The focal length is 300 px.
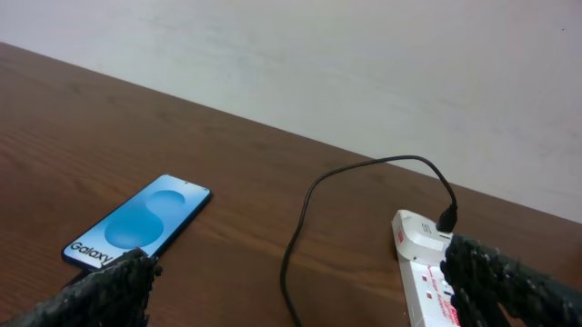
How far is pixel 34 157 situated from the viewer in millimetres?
367

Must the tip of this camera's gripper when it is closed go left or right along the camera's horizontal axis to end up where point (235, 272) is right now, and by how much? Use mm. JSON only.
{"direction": "left", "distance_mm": 53}

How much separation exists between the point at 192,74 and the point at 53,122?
26.5cm

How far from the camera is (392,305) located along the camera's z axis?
303 millimetres

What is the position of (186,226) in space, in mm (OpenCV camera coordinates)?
(-113, 72, 329)

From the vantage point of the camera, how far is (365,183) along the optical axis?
20.00 inches

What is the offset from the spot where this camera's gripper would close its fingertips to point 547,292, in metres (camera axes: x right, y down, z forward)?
(0.055, -0.007, -0.033)

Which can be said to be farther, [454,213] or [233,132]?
[233,132]

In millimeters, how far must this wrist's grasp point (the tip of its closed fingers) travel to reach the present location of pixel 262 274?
220

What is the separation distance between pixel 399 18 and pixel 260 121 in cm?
32.4

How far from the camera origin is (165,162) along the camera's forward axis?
0.426 meters

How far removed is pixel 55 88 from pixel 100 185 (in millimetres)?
322

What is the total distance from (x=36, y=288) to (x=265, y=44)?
0.491 m

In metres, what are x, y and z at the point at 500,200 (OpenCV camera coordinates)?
(0.424, 0.076, 0.583)

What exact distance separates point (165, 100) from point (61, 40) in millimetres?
290

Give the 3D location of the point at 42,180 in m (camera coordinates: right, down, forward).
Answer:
(-0.284, 0.021, 0.337)

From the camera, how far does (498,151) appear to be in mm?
573

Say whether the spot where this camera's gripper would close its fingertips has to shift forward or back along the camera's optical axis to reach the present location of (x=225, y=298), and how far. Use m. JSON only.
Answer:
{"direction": "forward", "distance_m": 0.172}

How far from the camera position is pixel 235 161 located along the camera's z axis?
0.473 meters

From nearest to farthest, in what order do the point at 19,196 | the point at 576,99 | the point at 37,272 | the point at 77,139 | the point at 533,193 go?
the point at 37,272, the point at 19,196, the point at 77,139, the point at 576,99, the point at 533,193

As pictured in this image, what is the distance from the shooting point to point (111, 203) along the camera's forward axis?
334mm

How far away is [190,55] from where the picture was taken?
1.977ft

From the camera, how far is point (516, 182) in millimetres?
591

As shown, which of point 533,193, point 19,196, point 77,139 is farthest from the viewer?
point 533,193

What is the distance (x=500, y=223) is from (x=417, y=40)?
34.8cm

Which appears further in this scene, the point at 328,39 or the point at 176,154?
the point at 328,39

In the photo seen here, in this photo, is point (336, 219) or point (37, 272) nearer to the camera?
point (37, 272)
